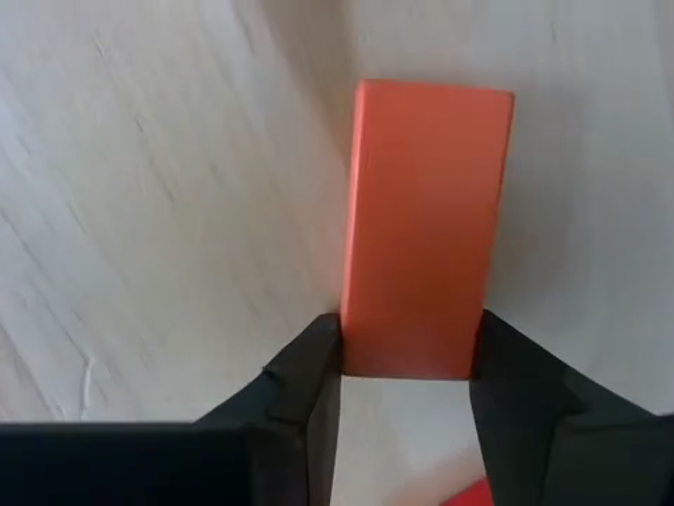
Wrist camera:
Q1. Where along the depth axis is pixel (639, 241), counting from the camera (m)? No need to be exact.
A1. It's 0.10 metres away.

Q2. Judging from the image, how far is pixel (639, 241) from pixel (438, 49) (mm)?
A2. Estimated: 65 millimetres.

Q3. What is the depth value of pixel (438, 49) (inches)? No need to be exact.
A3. The camera is 4 inches from pixel (438, 49).

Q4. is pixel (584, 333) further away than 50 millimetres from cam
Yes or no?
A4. Yes.

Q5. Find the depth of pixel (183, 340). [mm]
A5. The camera is 107 millimetres from pixel (183, 340).

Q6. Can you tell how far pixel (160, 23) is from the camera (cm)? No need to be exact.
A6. About 9 centimetres.

